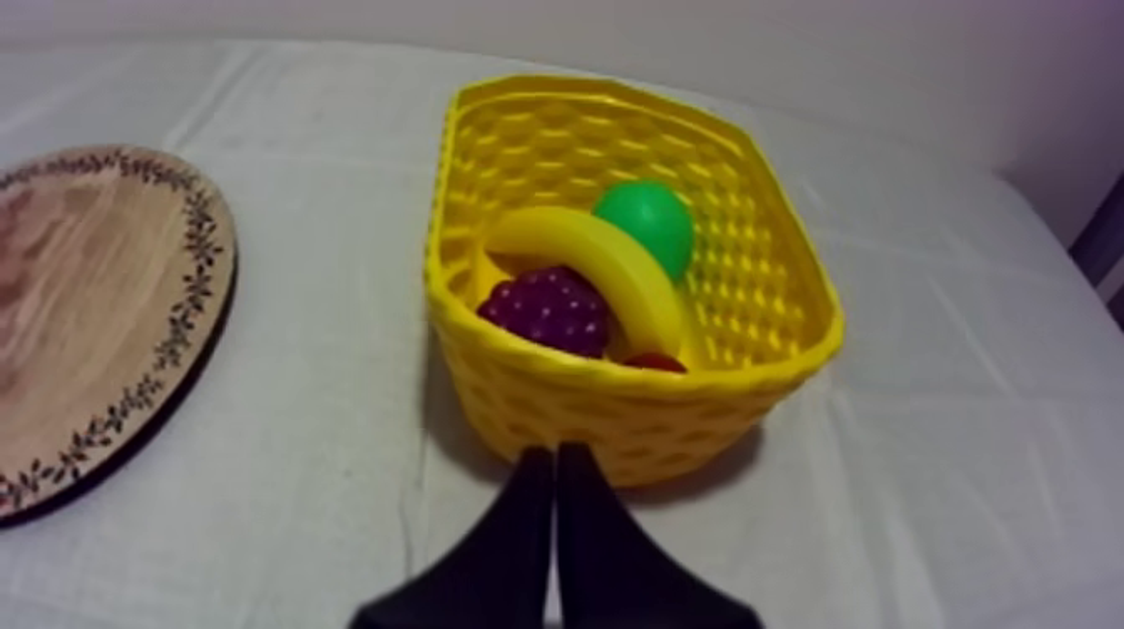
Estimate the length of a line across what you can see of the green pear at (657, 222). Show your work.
Physical size: about 6.1 cm
Edges: (614, 186), (693, 253)
Size in pixels = sqrt((693 - 614)^2 + (253 - 186)^2) = 104 px
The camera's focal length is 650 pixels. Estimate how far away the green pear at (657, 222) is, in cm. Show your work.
Distance from the camera = focal length * physical size / size in pixels = 650 * 6.1 / 104 = 38.1 cm
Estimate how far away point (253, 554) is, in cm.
24.4
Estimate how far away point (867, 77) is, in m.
0.64
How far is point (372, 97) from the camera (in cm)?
50.8
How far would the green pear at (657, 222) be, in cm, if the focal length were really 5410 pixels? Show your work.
Distance from the camera = focal length * physical size / size in pixels = 5410 * 6.1 / 104 = 317.3 cm
